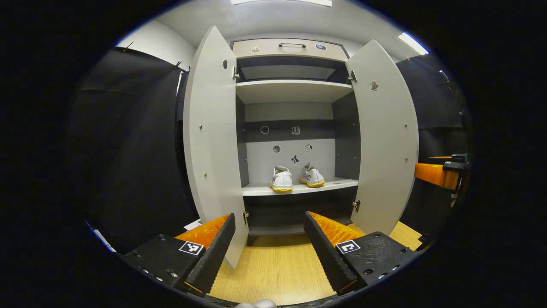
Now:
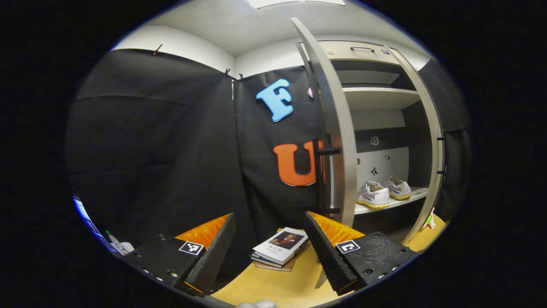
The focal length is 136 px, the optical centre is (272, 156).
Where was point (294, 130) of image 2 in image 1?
hidden
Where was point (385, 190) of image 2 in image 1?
[285, 173]
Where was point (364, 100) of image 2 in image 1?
[281, 92]
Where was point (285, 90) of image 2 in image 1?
hidden
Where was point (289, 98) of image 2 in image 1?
hidden
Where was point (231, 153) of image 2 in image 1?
[169, 140]
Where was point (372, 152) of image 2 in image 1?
[291, 141]
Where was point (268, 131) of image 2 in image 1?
hidden
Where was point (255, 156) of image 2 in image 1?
hidden
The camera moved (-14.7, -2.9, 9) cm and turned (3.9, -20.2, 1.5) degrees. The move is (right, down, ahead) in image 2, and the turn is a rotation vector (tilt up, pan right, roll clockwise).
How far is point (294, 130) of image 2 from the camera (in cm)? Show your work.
Match in image 1: hidden, so can't triangulate
Estimated depth ≈ 85.4 cm
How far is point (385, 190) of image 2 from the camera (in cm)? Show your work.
Match in image 1: (285, 173)
Lens distortion: too large to triangulate
Estimated depth ≈ 28.9 cm
